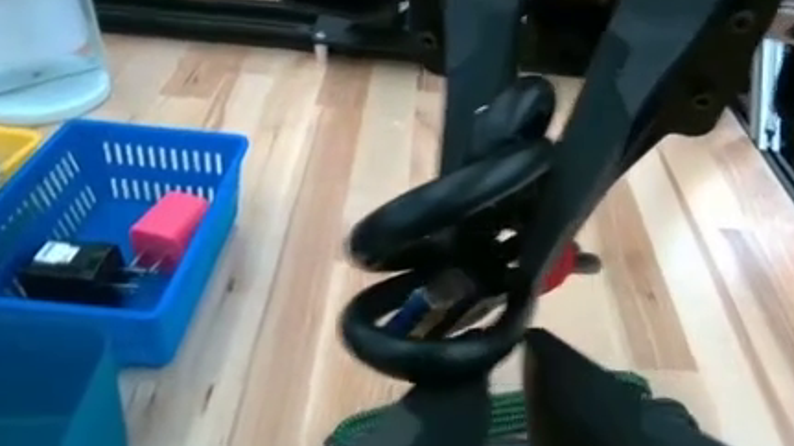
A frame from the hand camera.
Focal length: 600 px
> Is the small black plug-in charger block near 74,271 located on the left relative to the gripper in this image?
yes
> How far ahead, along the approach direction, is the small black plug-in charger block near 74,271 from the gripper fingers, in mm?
187
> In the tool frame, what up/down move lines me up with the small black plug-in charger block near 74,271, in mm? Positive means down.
59
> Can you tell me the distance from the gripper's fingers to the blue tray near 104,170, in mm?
366
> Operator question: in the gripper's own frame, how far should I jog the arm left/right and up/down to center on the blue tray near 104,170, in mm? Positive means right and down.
[-237, 26]
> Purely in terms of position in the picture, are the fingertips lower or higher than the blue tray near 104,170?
lower
